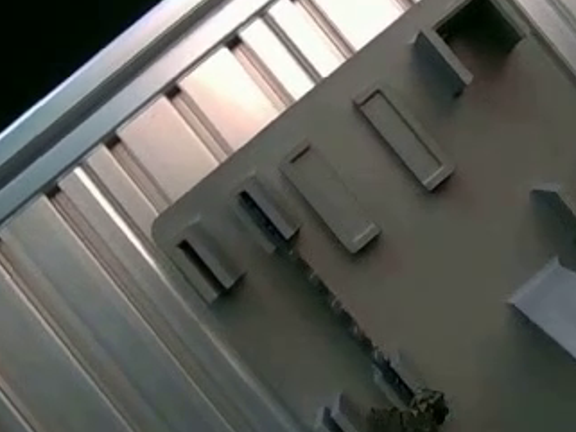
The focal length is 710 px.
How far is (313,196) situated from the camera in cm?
34.2

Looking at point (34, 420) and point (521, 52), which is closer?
point (521, 52)

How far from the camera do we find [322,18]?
355 mm

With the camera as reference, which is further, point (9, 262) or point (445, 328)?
point (9, 262)

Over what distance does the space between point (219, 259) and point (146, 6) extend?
3.048 feet

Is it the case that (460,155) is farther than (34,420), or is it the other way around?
(34,420)

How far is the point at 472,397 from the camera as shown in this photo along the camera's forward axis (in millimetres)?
354

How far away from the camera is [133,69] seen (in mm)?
365

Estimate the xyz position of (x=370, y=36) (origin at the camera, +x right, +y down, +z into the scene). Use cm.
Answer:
(4.2, -9.0, 35.0)

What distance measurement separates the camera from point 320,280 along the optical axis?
13.83 inches

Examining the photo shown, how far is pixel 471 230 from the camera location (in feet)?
1.14

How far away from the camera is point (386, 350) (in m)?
0.35

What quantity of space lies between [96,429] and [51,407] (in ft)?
0.08

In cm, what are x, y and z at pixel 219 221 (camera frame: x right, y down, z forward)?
(-3.3, 0.2, 35.7)

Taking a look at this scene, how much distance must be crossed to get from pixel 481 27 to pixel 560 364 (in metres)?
0.17

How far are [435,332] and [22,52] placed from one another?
1.04 m

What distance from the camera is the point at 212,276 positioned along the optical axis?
0.34m

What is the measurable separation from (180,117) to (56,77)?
2.977 ft

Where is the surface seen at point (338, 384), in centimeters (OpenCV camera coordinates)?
(2.5, 8.2, 35.9)

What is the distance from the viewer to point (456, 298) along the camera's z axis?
350 mm

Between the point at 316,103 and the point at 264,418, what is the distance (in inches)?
6.28
